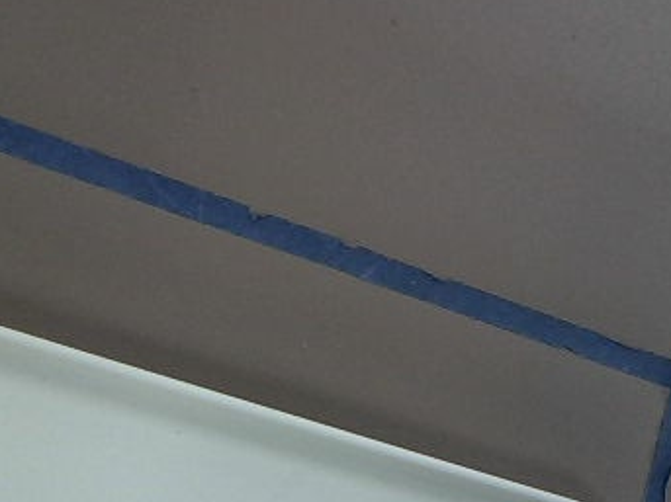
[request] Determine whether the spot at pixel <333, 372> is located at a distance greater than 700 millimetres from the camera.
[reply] no
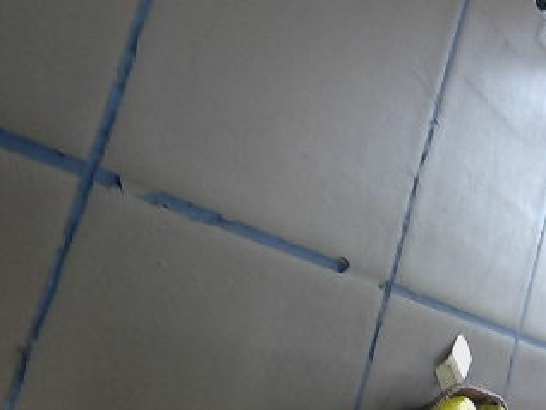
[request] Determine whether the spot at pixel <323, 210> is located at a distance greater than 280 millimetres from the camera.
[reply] yes
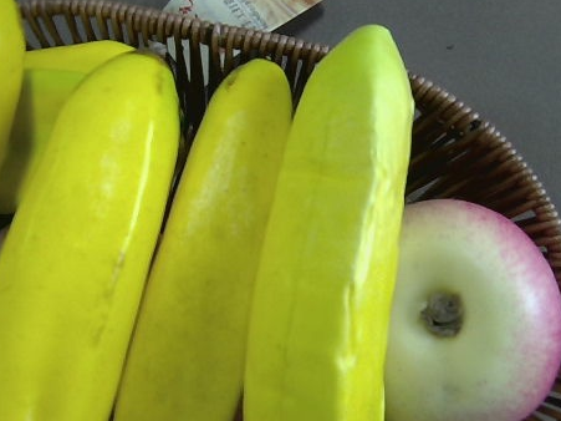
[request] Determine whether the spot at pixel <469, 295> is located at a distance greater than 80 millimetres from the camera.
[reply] yes
